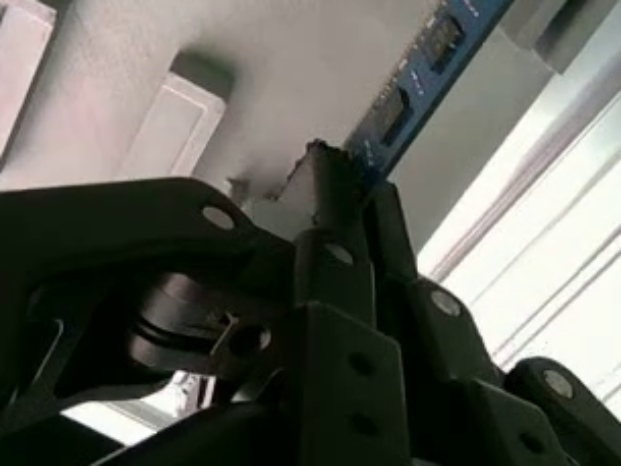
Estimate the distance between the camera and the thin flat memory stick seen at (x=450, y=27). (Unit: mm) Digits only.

153

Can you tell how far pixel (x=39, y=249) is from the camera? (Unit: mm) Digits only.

93

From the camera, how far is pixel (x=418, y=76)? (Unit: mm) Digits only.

159

